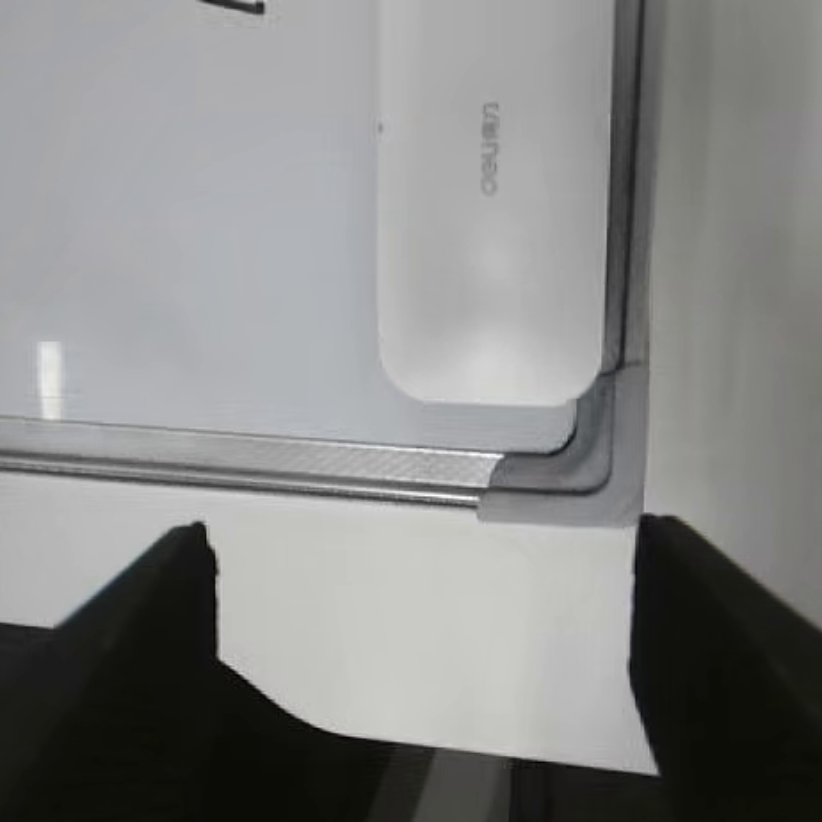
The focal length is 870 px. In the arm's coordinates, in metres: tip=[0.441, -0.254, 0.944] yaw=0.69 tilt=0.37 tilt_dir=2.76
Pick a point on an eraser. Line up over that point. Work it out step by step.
Eraser: pixel (490, 196)
Going straight down, the gripper lands at: (497, 429)
Error right in the image: about 0.000 m
Error up in the image: about 0.066 m
Image right, in the arm's axes = (cos(yaw), sin(yaw)) = (cos(0.69), sin(0.69)) = (0.771, 0.637)
Image up, in the arm's axes = (-sin(yaw), cos(yaw)) = (-0.637, 0.771)
Move = error right * image right + error up * image up = 0.000 * (0.771, 0.637) + 0.066 * (-0.637, 0.771) = (-0.042, 0.051) m
New position = tip + move = (0.441, -0.254) + (-0.042, 0.051) = (0.399, -0.203) m
Length of the move = sqrt((-0.042)^2 + 0.051^2) = 0.066 m
Lined up before the move (within 0.02 m)? 0.066 >= 0.02, so no
